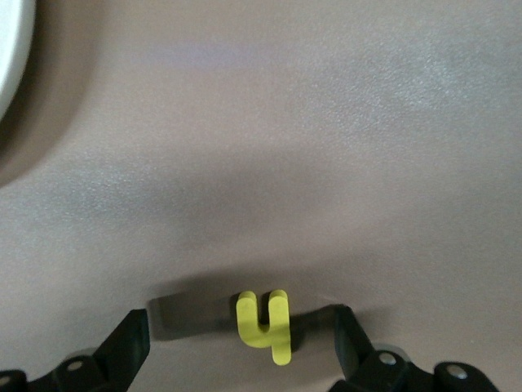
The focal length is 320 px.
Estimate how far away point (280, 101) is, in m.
0.131
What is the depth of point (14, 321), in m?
0.151
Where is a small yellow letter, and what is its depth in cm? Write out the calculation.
Location: (280, 331)
Opposite edges: (237, 329), (289, 327)
Apparent span = √((289 - 237)² + (329 - 327)²) = 52 px
Actual span ≈ 2.3 cm
Distance from the camera = focal length × actual span / apparent span = 320 × 2.3 / 52 = 14.2 cm
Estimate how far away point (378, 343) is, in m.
0.145
